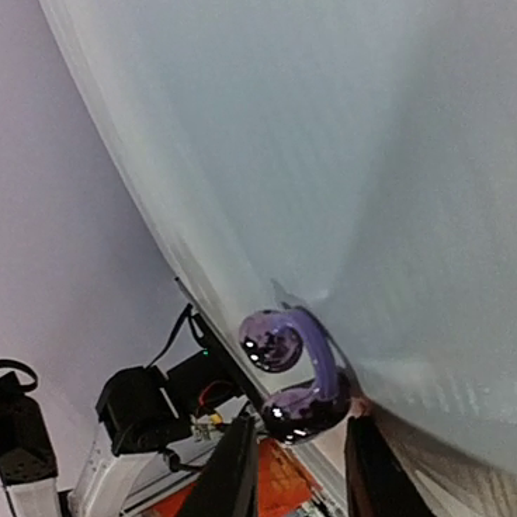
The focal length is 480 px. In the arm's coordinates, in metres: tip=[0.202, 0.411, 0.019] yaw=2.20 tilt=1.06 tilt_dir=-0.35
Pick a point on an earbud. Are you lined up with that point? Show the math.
Earbud: at (309, 408)
Where the gripper would land, going straight down: (322, 421)
Error right in the image ~ -0.003 m
Error up in the image ~ 0.008 m
Image right, in the arm's axes = (cos(yaw), sin(yaw)) = (cos(2.20), sin(2.20)) = (-0.589, 0.808)
Image up, in the arm's axes = (-sin(yaw), cos(yaw)) = (-0.808, -0.589)
Move = error right * image right + error up * image up = -0.003 * (-0.589, 0.808) + 0.008 * (-0.808, -0.589) = (-0.005, -0.007) m
New position = tip + move = (0.202, 0.411) + (-0.005, -0.007) = (0.197, 0.404) m
Length of the move = sqrt((-0.005)**2 + (-0.007)**2) = 0.009 m
Lined up (within 0.02 m)? 0.009 < 0.02, so yes
